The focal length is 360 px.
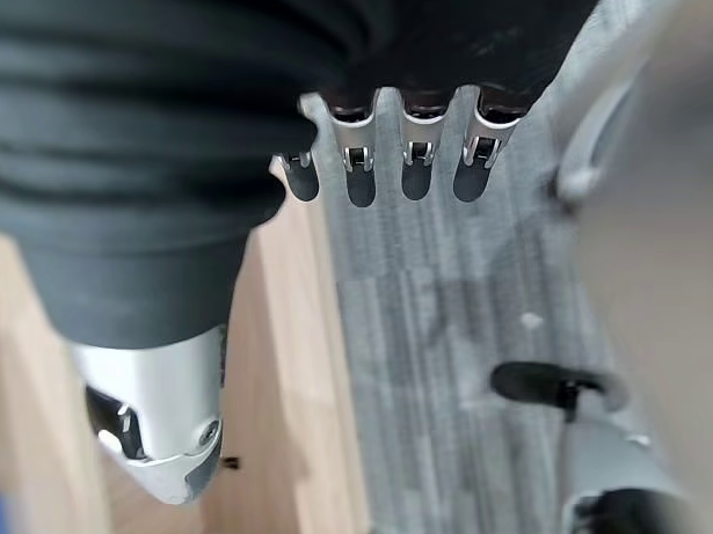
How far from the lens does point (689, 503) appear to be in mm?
189

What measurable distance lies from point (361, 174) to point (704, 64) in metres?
0.157

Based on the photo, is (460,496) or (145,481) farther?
(460,496)

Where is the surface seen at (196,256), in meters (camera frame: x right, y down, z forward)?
(-0.027, -0.002, 0.062)

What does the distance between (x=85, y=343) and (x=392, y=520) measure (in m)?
0.757

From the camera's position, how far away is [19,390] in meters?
0.310

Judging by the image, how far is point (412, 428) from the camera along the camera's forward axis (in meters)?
0.648

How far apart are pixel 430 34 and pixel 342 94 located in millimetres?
29

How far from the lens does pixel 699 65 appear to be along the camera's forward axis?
16.9 centimetres

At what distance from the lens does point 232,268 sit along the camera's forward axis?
7.0cm

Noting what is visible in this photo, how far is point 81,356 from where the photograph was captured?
0.213 feet

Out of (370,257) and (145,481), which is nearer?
(145,481)

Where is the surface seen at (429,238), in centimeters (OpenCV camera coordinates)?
(12.6, -4.9, 63.8)

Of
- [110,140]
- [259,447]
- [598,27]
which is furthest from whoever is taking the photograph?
[259,447]

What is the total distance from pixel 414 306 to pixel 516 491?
13.27 inches

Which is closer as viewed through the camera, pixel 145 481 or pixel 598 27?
pixel 145 481

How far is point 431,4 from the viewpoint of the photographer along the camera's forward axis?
0.063 m

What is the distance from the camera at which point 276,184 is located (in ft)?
0.233

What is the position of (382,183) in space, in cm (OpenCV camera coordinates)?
(4.6, -14.9, 66.6)

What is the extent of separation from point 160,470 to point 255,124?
0.251 feet

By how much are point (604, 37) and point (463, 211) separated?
1.009 ft

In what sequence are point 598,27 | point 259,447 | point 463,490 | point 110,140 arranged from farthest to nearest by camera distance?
point 259,447
point 463,490
point 598,27
point 110,140

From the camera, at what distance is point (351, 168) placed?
0.168 metres
